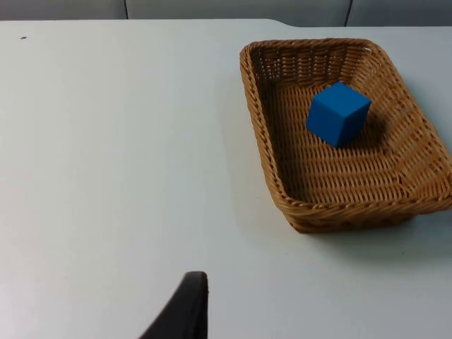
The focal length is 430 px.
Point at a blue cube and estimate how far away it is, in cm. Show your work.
Position in the image: (337, 112)
Opposite edges: (322, 139), (351, 89)
Span in pixels = √((351 − 322)² + (139 − 89)²) = 58 px
Physical span ≈ 7.0 cm
Distance = focal length × physical span ÷ span in pixels = 430 × 7.0 ÷ 58 = 51.9 cm
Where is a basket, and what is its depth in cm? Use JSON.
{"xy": [390, 176], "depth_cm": 52.2}
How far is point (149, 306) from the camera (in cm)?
41.6
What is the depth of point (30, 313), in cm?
40.7
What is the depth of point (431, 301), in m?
0.429
